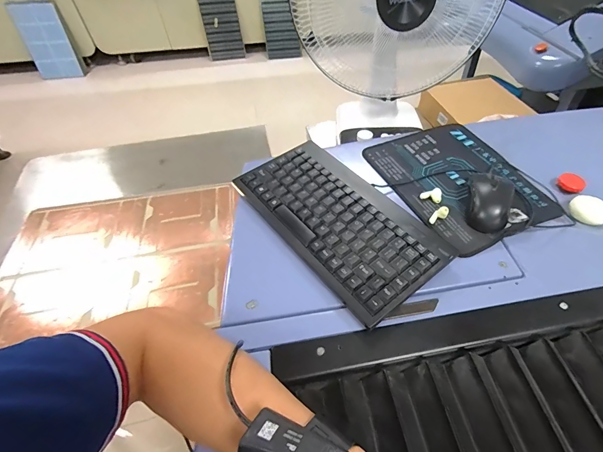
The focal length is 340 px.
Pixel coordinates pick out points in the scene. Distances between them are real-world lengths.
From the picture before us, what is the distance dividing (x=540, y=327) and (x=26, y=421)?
43.2 centimetres

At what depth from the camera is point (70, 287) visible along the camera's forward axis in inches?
29.35

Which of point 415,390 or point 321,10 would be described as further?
point 321,10

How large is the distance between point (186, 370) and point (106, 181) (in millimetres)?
943

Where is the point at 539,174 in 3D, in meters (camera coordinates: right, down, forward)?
(0.405, -0.087, 0.534)

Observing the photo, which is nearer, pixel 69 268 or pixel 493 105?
pixel 69 268

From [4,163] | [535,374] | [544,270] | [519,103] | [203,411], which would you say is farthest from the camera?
[4,163]

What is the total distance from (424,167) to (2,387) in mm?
514

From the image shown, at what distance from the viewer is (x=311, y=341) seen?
13.90 inches

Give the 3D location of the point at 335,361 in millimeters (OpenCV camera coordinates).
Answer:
(36, 137, 340)

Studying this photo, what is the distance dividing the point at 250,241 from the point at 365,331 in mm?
185

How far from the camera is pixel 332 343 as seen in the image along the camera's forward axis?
0.349 m

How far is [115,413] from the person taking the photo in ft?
0.850

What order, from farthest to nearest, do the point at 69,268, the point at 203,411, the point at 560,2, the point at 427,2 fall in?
1. the point at 560,2
2. the point at 69,268
3. the point at 427,2
4. the point at 203,411

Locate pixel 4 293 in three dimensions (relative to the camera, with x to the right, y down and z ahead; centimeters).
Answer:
(-57.2, 13.2, 73.3)

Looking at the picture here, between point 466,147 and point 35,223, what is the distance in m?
0.940

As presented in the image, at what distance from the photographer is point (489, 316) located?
0.358 metres

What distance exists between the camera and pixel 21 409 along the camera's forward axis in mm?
205

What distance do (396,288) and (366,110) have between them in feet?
2.603

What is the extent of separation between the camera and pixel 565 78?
3.662 ft

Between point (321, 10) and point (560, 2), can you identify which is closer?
point (321, 10)

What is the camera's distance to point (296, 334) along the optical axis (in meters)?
0.359

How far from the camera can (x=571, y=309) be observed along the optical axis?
349 millimetres
